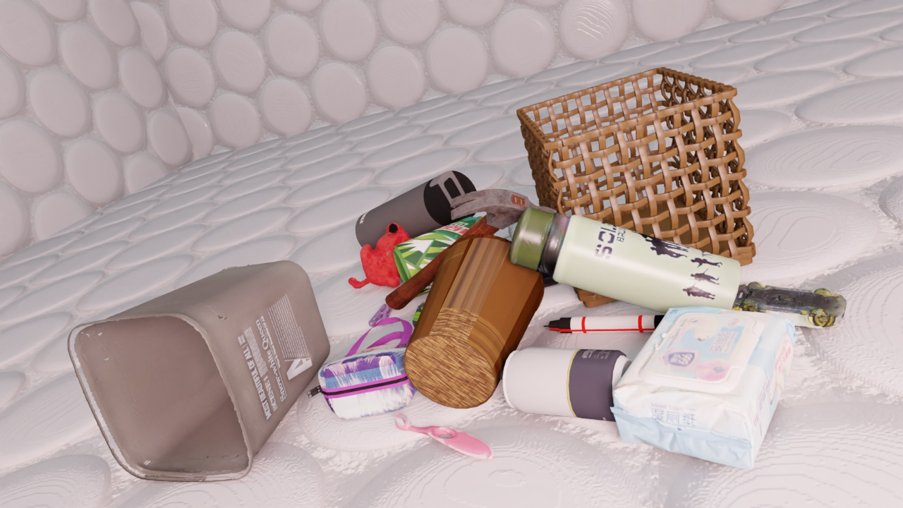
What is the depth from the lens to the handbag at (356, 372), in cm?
78.6
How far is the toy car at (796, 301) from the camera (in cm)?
65.3
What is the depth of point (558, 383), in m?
0.587
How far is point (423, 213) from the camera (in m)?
1.056
